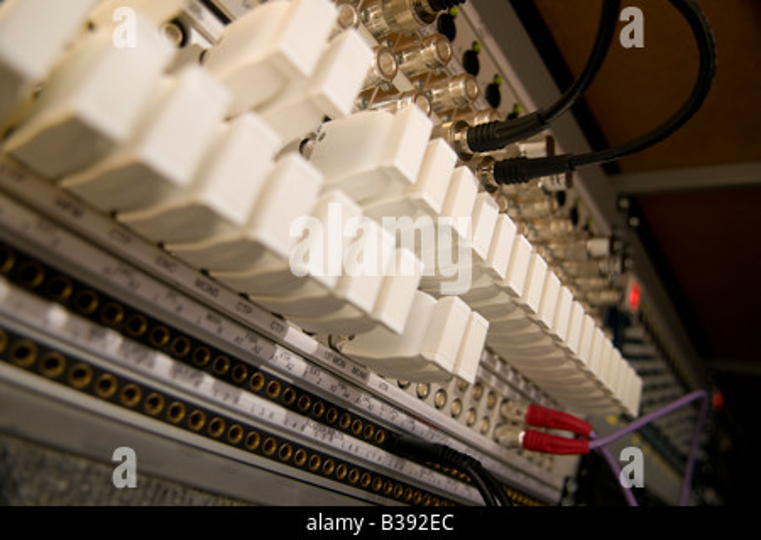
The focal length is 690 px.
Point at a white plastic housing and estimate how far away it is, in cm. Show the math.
Position in the image: (158, 146)
Edges: (97, 207), (222, 87)
Apparent size = sqrt((222 - 97)^2 + (207 - 87)^2) = 173 px
Actual size ≈ 4.5 cm
Distance from the camera = focal length * actual size / apparent size = 690 * 4.5 / 173 = 17.9 cm
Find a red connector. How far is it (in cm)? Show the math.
Position in the image: (553, 444)
Edges: (521, 439), (587, 447)
Apparent size = sqrt((587 - 521)^2 + (447 - 439)^2) = 66 px
Actual size ≈ 3.5 cm
Distance from the camera = focal length * actual size / apparent size = 690 * 3.5 / 66 = 36.6 cm
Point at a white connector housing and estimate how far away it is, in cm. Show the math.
Position in the image: (90, 102)
Edges: (26, 165), (159, 36)
Apparent size = sqrt((159 - 26)^2 + (165 - 36)^2) = 185 px
Actual size ≈ 4.6 cm
Distance from the camera = focal length * actual size / apparent size = 690 * 4.6 / 185 = 17.2 cm
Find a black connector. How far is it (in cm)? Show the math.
Position in the image: (455, 462)
Edges: (394, 435), (511, 501)
Apparent size = sqrt((511 - 394)^2 + (501 - 435)^2) = 134 px
Actual size ≈ 5.6 cm
Distance from the camera = focal length * actual size / apparent size = 690 * 5.6 / 134 = 28.8 cm
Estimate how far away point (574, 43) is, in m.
0.413
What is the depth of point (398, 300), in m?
0.216
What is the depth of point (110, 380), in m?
0.212
